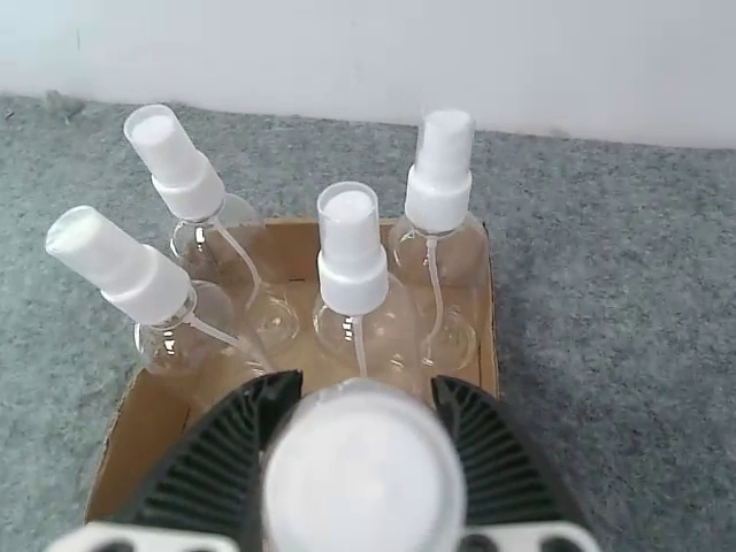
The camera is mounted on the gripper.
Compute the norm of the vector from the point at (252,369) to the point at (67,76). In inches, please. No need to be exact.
A straight line from the point at (252,369) to the point at (67,76) would be 14 in long.
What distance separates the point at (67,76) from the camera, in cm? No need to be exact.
The camera sees the point at (67,76) at a depth of 45 cm.
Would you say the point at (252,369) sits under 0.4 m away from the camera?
Yes.
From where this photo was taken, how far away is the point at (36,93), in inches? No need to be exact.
The camera is separated from the point at (36,93) by 19 in.
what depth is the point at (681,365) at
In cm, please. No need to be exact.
The point at (681,365) lies at roughly 26 cm from the camera.
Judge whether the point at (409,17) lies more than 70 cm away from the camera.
No.
